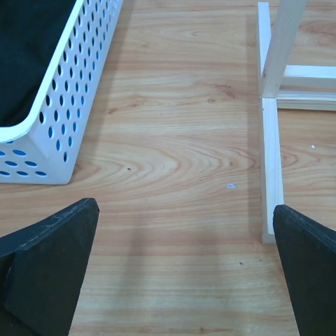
Q: The white perforated basket @ x=59, y=118 sits on which side of the fingers, left or right?
(a) right
(b) left
A: b
Q: how far forward must the claw go to be level with the white perforated basket @ x=59, y=118
(a) 8.8 cm
(b) 29.6 cm
(c) 19.7 cm
(d) 13.2 cm
A: a
